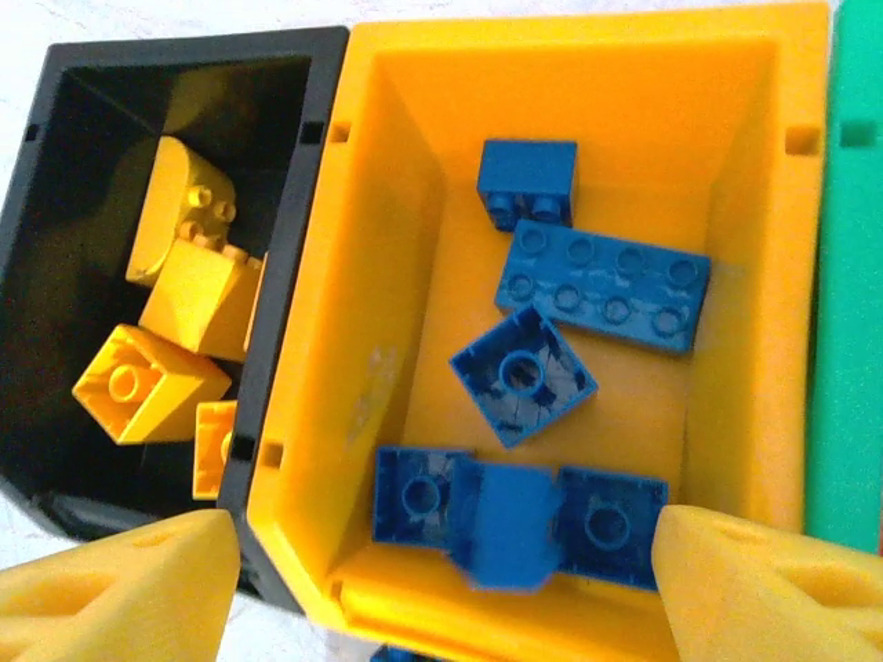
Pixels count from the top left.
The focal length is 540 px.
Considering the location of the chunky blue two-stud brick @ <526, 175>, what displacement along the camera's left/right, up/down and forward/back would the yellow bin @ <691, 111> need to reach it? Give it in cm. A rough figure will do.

left 4 cm; down 1 cm; forward 3 cm

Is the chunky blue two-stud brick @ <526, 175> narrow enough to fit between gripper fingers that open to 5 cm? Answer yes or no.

yes

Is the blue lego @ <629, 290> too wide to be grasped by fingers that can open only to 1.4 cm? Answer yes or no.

yes

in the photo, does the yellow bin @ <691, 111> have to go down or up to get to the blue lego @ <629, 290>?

down

